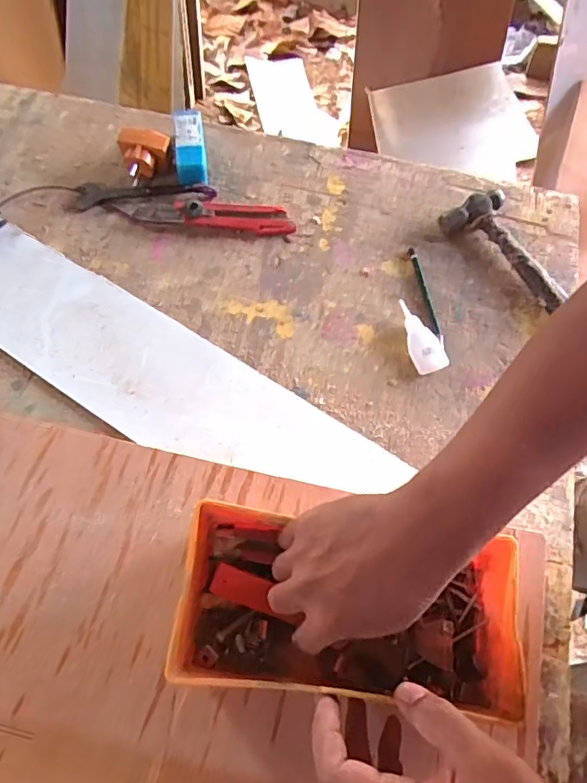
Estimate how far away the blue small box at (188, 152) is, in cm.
64.1
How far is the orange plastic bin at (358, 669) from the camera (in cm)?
40.9
